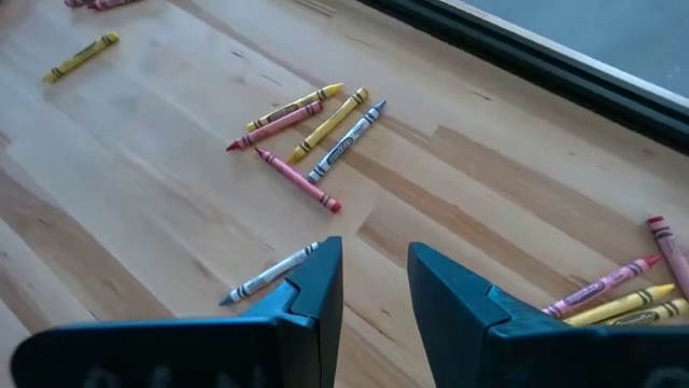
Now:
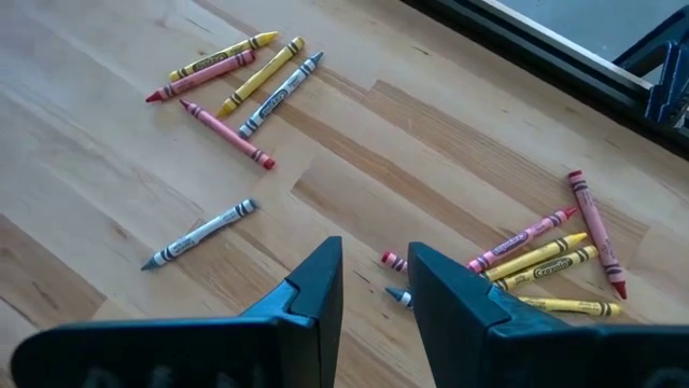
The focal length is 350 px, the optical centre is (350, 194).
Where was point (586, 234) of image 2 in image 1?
[673, 286]
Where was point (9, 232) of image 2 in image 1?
[113, 266]
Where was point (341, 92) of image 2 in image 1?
[404, 138]
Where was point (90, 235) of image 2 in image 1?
[178, 272]
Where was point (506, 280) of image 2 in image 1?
hidden
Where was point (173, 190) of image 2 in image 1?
[249, 231]
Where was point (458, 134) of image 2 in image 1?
[523, 178]
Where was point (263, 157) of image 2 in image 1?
[330, 201]
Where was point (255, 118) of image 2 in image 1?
[323, 164]
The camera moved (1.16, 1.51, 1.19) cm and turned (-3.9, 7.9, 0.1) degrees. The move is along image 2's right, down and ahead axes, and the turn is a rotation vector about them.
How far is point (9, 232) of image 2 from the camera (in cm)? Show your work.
In image 1: (113, 266)
Lens distortion: small
With the camera's turn undone = (113, 266) rotated by (3.9, -7.9, -0.1) degrees = (39, 249)
Disparity in x = 39 − 9 = 30 px
Pixels from centre = 39 − 350 = -311 px
Depth = (focal length × move right − pixels from centre × move ahead) ÷ disparity = (350 × 1.16 − (-311) × 1.19) ÷ 30 = (406 − (-370.09)) ÷ 30 = 776.09 ÷ 30 = 25.9 cm
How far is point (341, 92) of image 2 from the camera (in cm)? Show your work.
In image 1: (404, 138)
Lens distortion: small
With the camera's turn undone = (404, 138) rotated by (3.9, -7.9, -0.1) degrees = (356, 114)
Disparity in y = 114 − 92 = 22 px
Pixels from centre = 114 − 194 = -80 px
Depth = (focal length × move down − pixels from centre × move ahead) ÷ disparity = (350 × 1.51 − (-80) × 1.19) ÷ 22 = (528.5 − (-95.2)) ÷ 22 = 623.7 ÷ 22 = 28.4 cm
